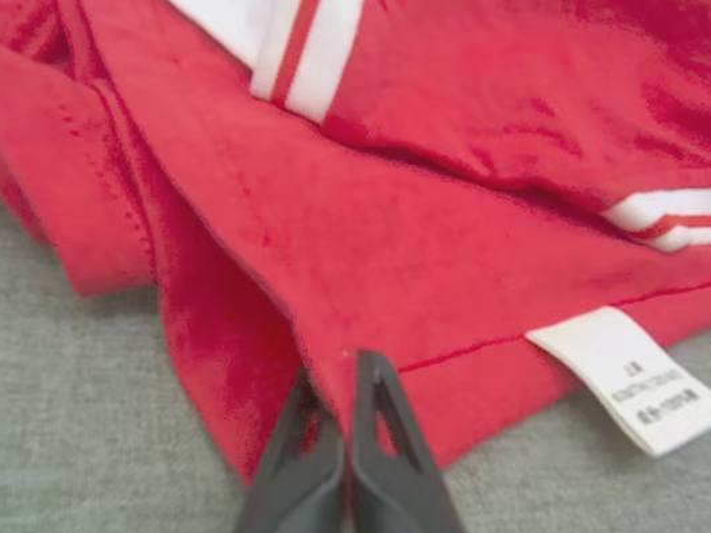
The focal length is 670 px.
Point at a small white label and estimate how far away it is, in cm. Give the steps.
Position in the image: (632, 379)
Opposite edges: (573, 318), (694, 438)
Size in the image = sqrt((694 - 573)^2 + (438 - 318)^2) = 170 px
Actual size: about 3.2 cm
Depth = focal length * actual size / size in the image = 670 * 3.2 / 170 = 12.6 cm
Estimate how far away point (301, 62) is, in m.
0.140
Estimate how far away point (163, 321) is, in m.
0.112
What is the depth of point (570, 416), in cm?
12.7
